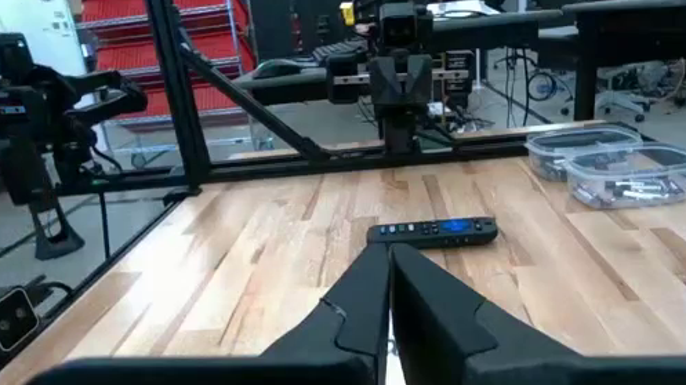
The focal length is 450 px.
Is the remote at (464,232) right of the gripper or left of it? Right.
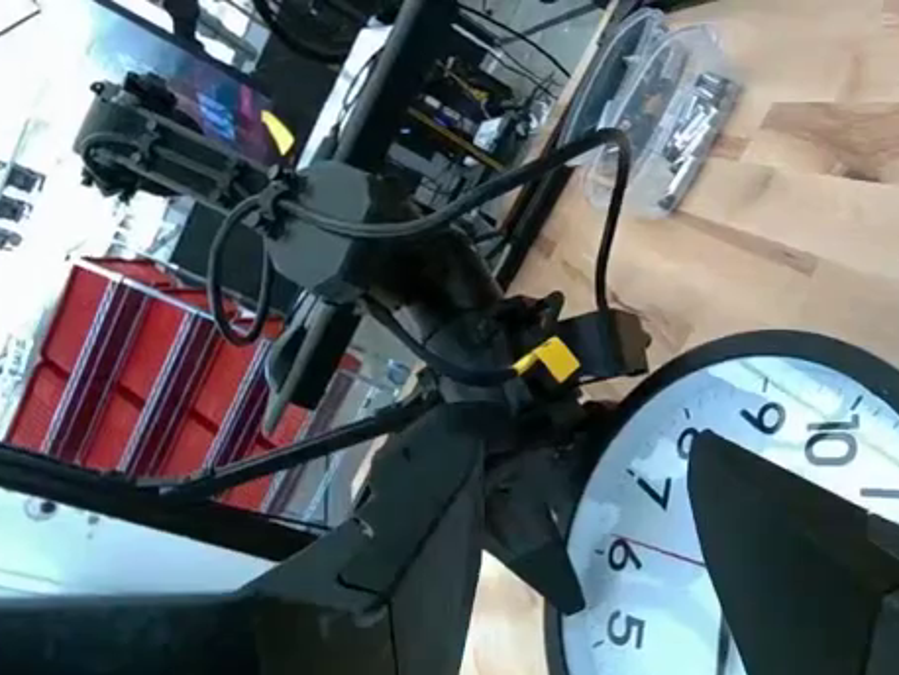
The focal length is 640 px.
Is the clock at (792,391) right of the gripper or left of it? Right.
